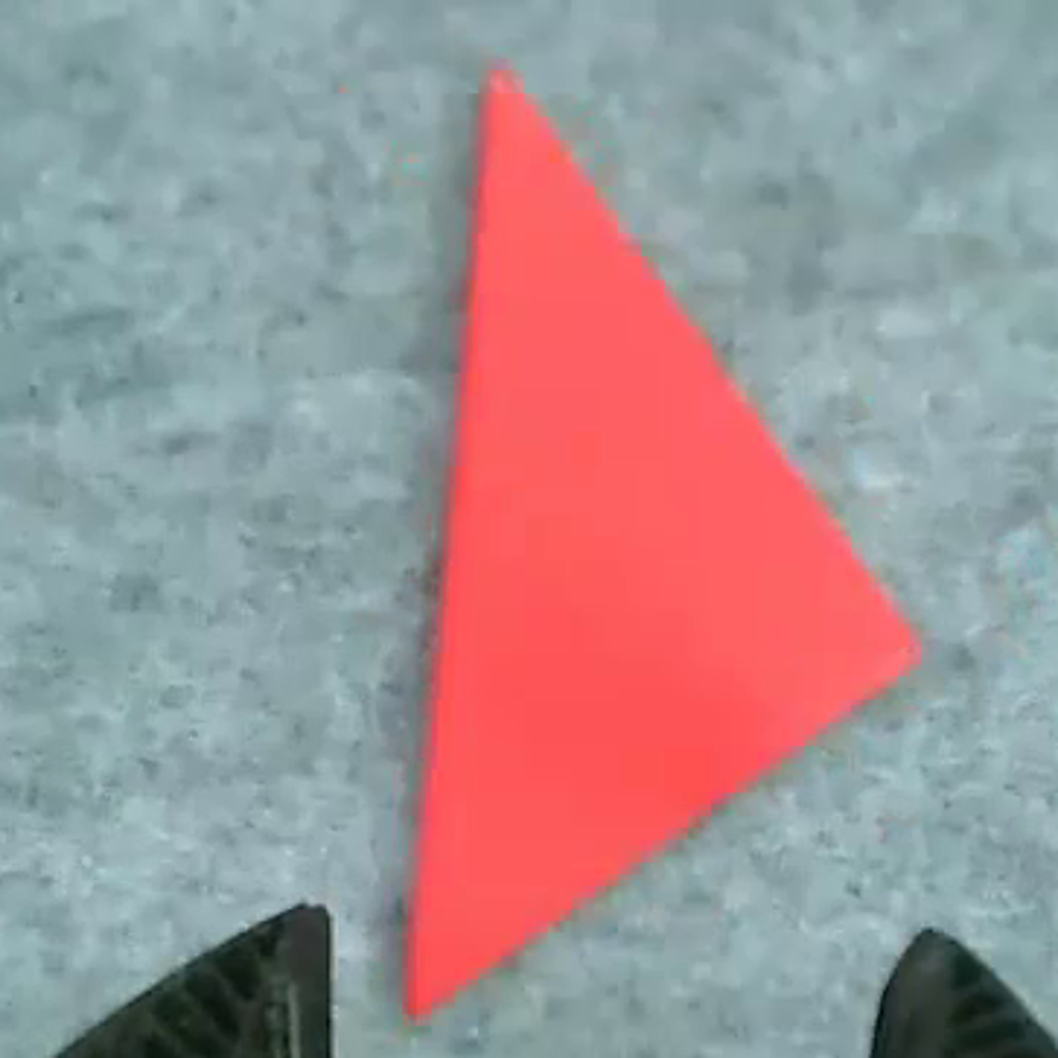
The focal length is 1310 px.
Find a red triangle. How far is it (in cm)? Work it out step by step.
Position in the image: (660, 610)
Edge pixels: (448, 542), (871, 580)
Size in pixels = sqrt((871 - 448)**2 + (580 - 542)**2) = 425 px
Actual size ~ 4.4 cm
Depth = focal length * actual size / size in pixels = 1310 * 4.4 / 425 = 13.6 cm
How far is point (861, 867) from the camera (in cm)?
14.8
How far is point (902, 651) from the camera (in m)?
0.14
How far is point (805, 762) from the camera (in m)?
0.14
